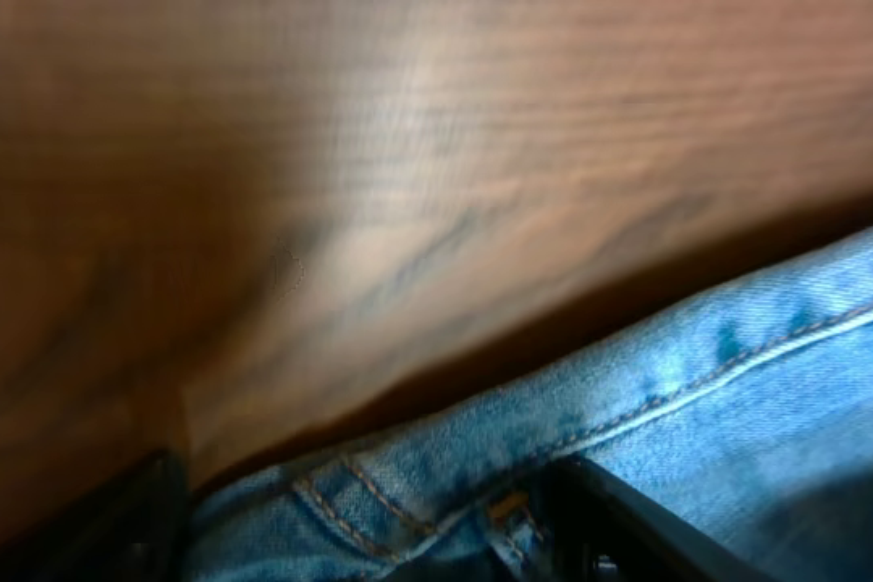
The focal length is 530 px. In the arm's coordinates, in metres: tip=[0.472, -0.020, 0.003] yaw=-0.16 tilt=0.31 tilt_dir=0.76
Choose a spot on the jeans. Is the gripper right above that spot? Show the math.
Jeans: at (723, 404)
Spot straight below the gripper: (369, 477)
Gap right in the picture ≈ 0.075 m
Gap up in the picture ≈ 0.009 m
Picture right, in the arm's axes = (cos(yaw), sin(yaw)) = (cos(-0.16), sin(-0.16)) = (0.987, -0.159)
Picture up, in the arm's axes = (-sin(yaw), cos(yaw)) = (0.159, 0.987)
Move = gap right × picture right + gap up × picture up = 0.075 × (0.987, -0.159) + 0.009 × (0.159, 0.987) = (0.075, -0.003) m
New position = tip + move = (0.472, -0.020) + (0.075, -0.003) = (0.547, -0.023) m
Length of the move = √(0.075² + (-0.003)²) = 0.075 m
Lined up (within 0.02 m)? 0.075 ≥ 0.02, so no
